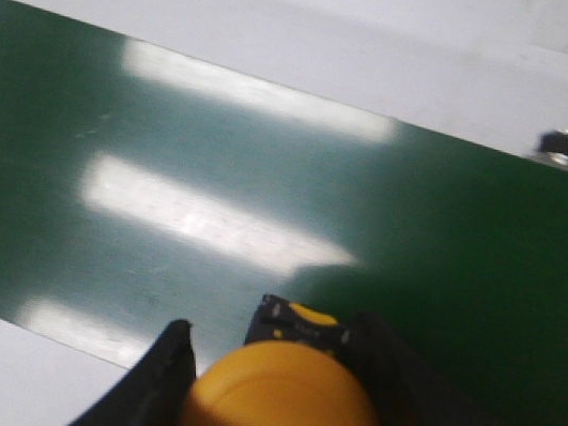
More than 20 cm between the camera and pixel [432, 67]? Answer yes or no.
Yes

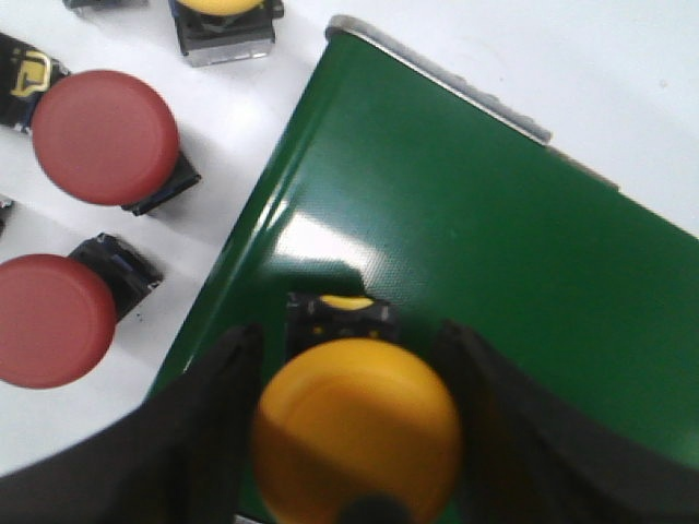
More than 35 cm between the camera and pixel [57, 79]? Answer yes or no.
No

